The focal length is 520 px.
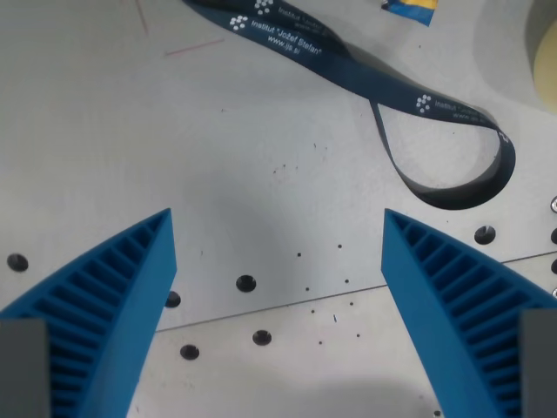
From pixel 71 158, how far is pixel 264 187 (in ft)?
0.503

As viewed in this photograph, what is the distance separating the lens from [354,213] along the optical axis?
1.455ft

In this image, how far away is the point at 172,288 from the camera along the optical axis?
47.0 centimetres

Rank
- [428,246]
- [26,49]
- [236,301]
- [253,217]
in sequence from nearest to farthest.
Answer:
1. [428,246]
2. [26,49]
3. [253,217]
4. [236,301]

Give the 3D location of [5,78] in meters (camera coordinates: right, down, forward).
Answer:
(-0.203, -0.100, 0.391)

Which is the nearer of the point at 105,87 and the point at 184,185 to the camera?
the point at 105,87

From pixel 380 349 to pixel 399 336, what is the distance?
23 millimetres

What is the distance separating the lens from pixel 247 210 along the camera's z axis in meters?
0.440

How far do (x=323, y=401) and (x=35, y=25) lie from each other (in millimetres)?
416

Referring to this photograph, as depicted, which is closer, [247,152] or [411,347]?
[247,152]

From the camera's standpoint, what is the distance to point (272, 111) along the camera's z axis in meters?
0.406

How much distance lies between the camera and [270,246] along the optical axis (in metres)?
0.455

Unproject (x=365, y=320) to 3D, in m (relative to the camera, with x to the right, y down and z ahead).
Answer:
(0.078, 0.099, 0.489)

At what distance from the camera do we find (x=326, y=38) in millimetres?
375

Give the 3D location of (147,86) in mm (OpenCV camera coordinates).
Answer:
(-100, -96, 395)

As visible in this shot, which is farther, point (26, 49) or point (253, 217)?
point (253, 217)

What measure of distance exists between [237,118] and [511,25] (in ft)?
0.695

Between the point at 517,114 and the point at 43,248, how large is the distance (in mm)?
402

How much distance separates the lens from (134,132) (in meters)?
0.410

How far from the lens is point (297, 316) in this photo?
0.486 metres

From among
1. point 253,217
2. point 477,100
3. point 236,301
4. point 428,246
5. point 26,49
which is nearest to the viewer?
point 428,246

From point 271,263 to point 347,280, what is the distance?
71 mm

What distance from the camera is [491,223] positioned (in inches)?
17.66
